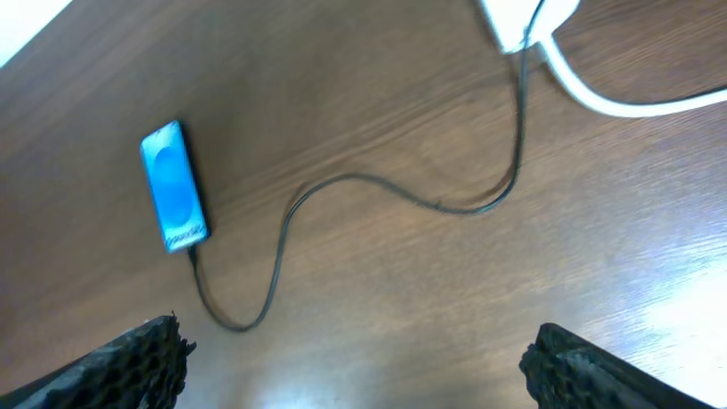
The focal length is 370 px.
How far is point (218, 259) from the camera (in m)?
0.454
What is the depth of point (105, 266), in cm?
52.8
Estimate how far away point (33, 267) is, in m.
0.588
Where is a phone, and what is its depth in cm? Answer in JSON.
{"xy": [180, 215], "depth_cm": 46.5}
